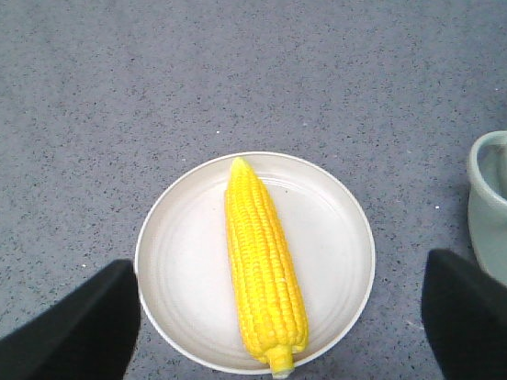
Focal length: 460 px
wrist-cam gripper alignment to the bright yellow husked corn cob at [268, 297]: left 0.6 centimeters; down 13.2 centimeters
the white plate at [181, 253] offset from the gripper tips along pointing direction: 24.2 centimeters
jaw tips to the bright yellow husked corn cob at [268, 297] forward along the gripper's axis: 16.9 centimeters
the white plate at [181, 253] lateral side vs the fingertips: left
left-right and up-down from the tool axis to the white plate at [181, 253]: left 8.2 centimeters; down 14.0 centimeters
